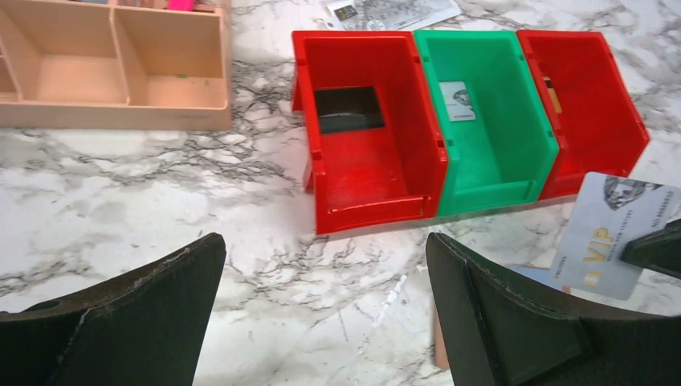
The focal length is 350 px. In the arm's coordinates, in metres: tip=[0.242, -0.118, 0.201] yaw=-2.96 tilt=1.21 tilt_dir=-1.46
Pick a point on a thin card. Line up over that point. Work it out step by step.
Thin card: pixel (625, 207)
Spot straight below the gripper: (295, 282)
Offset right in the picture ≈ 0.201 m
Offset up in the picture ≈ 0.036 m
Picture right, in the arm's axes = (cos(yaw), sin(yaw)) = (cos(-2.96), sin(-2.96)) = (-0.984, -0.181)
Picture up, in the arm's axes = (-sin(yaw), cos(yaw)) = (0.181, -0.984)
Move = offset right × picture right + offset up × picture up = 0.201 × (-0.984, -0.181) + 0.036 × (0.181, -0.984) = (-0.191, -0.072) m
New position = tip + move = (0.242, -0.118) + (-0.191, -0.072) = (0.051, -0.190) m
Distance to move = √((-0.191)² + (-0.072)²) = 0.204 m
Already lined up (within 0.02 m)? 0.204 ≥ 0.02, so no
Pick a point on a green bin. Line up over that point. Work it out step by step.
Green bin: pixel (497, 132)
Spot straight below the gripper: (295, 282)
Offset right in the picture ≈ 0.222 m
Offset up in the picture ≈ 0.171 m
Picture right, in the arm's axes = (cos(yaw), sin(yaw)) = (cos(-2.96), sin(-2.96)) = (-0.984, -0.181)
Picture up, in the arm's axes = (-sin(yaw), cos(yaw)) = (0.181, -0.984)
Move = offset right × picture right + offset up × picture up = 0.222 × (-0.984, -0.181) + 0.171 × (0.181, -0.984) = (-0.187, -0.208) m
New position = tip + move = (0.242, -0.118) + (-0.187, -0.208) = (0.055, -0.326) m
Distance to move = √((-0.187)² + (-0.208)²) = 0.280 m
Already lined up (within 0.02 m)? 0.280 ≥ 0.02, so no
